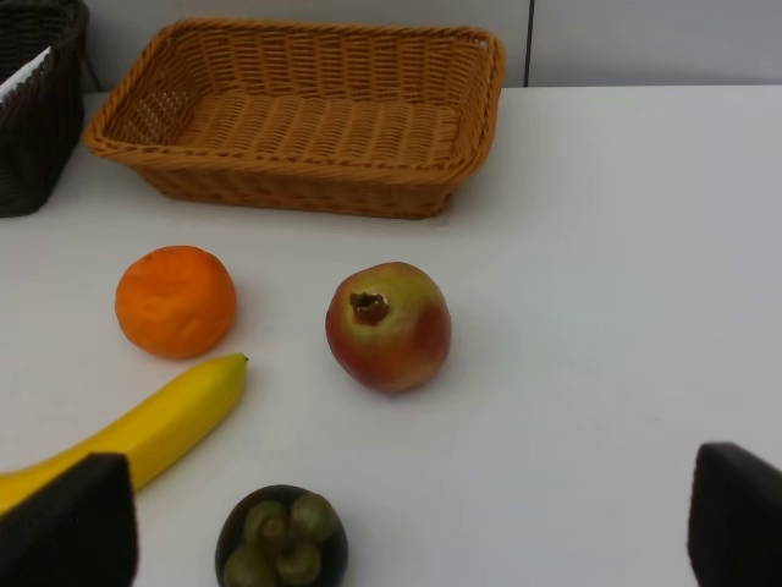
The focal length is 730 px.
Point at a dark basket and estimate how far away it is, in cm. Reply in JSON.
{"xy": [37, 122], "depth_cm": 57.9}
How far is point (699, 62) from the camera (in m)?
0.653
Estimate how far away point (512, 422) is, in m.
0.434
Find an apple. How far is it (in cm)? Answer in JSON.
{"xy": [389, 325], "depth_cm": 39.7}
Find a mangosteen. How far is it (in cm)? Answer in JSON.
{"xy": [282, 538], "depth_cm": 33.6}
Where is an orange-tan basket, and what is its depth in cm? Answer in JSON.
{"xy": [307, 188], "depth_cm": 53.5}
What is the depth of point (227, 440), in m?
0.441
